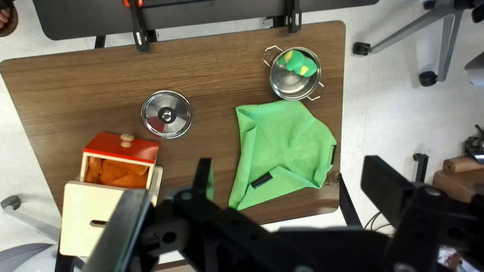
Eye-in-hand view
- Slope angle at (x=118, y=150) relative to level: 87°
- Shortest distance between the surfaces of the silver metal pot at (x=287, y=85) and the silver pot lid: 15.4 cm
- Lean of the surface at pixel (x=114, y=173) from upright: 50°
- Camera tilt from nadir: 23°
